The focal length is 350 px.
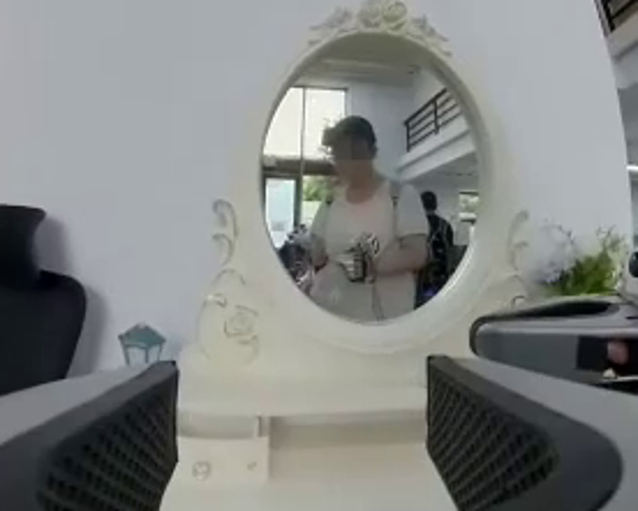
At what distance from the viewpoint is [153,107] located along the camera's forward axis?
0.67 metres

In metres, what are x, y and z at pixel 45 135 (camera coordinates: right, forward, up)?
(-0.649, 0.654, 0.258)

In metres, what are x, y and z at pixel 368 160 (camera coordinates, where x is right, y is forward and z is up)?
(0.104, 0.693, 0.193)

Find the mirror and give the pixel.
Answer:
[373,172]

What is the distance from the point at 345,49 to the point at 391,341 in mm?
580

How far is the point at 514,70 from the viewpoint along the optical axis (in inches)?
26.03

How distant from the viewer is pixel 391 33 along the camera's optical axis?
1.952 ft

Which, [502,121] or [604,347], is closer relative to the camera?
[604,347]

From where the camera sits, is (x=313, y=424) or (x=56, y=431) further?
(x=313, y=424)

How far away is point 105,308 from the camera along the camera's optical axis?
70.3 centimetres

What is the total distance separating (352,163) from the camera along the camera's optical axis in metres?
0.69

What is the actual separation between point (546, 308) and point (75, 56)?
0.99m

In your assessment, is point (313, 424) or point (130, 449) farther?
point (313, 424)

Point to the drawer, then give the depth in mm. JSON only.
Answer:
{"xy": [220, 454], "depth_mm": 440}

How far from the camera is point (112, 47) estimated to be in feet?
2.12

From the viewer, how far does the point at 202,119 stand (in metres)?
0.65

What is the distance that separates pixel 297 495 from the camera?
463 millimetres

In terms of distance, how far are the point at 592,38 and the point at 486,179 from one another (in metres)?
0.59

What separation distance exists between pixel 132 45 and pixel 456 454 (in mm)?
902
